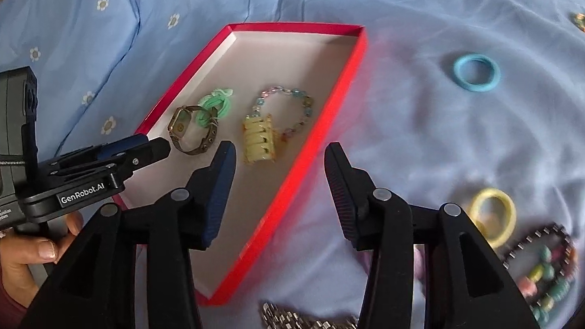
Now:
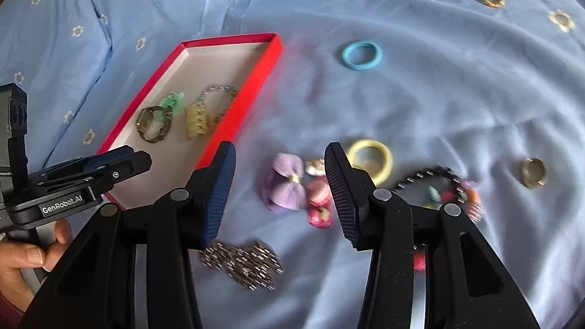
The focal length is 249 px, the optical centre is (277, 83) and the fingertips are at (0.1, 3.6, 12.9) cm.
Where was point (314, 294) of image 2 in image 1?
out of view
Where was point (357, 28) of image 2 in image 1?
[466, 35]
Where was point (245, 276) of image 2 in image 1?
out of view
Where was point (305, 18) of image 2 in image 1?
[395, 11]
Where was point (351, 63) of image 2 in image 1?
[465, 80]
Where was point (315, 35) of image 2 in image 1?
[411, 36]
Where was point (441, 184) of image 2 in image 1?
[552, 241]
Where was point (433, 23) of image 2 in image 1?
[542, 43]
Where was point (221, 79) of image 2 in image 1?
[285, 78]
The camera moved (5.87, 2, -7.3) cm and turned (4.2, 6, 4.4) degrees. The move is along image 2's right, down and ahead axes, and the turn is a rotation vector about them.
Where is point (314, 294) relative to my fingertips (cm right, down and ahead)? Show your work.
Same point in image 1: out of view, so can't triangulate
Estimated depth ~ 11.2 cm
Right of the camera ~ 2.3 cm
Down from the camera ~ 13.1 cm
Offset = (right, down, depth) - fingertips = (2.3, 13.1, 11.2) - (0.1, 3.6, 12.9) = (2.2, 9.5, -1.7) cm
Between the fingers? no
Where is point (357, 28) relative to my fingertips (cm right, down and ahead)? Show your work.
Same point in image 1: (466, 35)
Lens distortion: too large to triangulate
Estimated depth ~ 27.1 cm
Right of the camera ~ 9.2 cm
Down from the camera ~ -6.3 cm
Offset = (right, down, depth) - fingertips = (9.2, -6.3, 27.1) - (0.1, 3.6, 12.9) = (9.1, -9.9, 14.2) cm
Between the fingers? no
